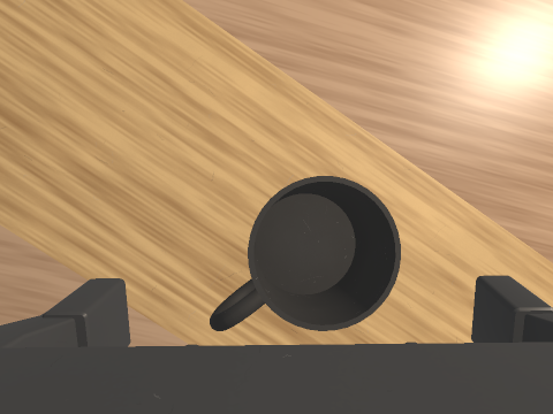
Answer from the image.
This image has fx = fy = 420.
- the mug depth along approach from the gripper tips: 0.19 m
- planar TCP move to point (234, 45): left: 0.05 m, up: 0.11 m
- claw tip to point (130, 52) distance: 0.26 m
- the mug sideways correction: right: 0.01 m
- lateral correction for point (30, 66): left
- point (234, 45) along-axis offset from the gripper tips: 0.22 m
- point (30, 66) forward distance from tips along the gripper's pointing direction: 0.20 m
